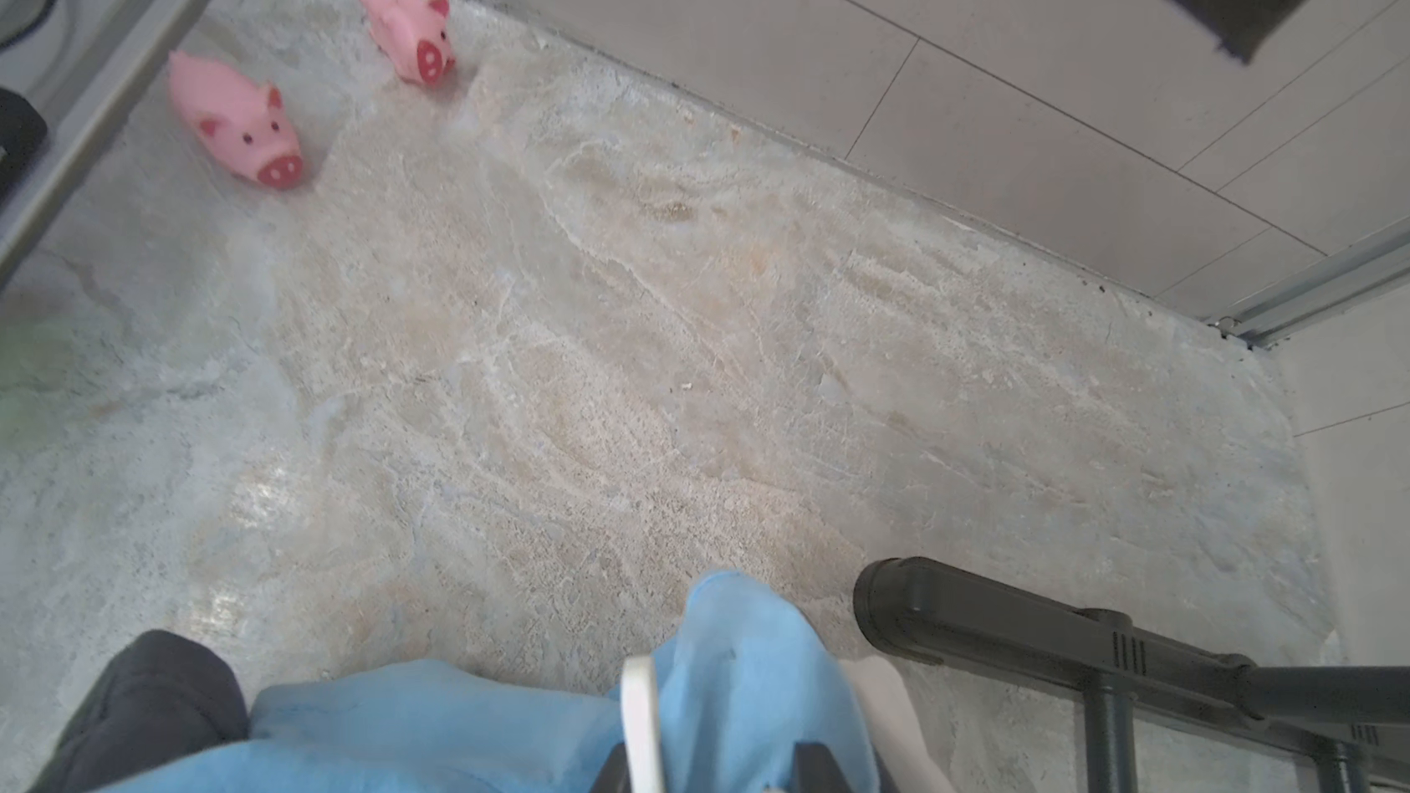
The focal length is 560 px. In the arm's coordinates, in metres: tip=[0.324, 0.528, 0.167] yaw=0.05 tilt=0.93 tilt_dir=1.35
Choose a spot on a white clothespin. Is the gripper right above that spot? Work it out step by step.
White clothespin: pixel (648, 749)
Spot straight below the gripper: (721, 769)
Error right in the image ~ -0.016 m
Error up in the image ~ 0.003 m
Image right, in the arm's axes = (cos(yaw), sin(yaw)) = (cos(0.05), sin(0.05)) = (0.999, 0.050)
Image up, in the arm's axes = (-sin(yaw), cos(yaw)) = (-0.050, 0.999)
Move = error right * image right + error up * image up = -0.016 * (0.999, 0.050) + 0.003 * (-0.050, 0.999) = (-0.016, 0.002) m
Target = tip + move = (0.324, 0.528) + (-0.016, 0.002) = (0.308, 0.530) m
Distance to move = sqrt((-0.016)**2 + 0.002**2) = 0.016 m
Lined up (within 0.02 m)? 0.016 < 0.02, so yes
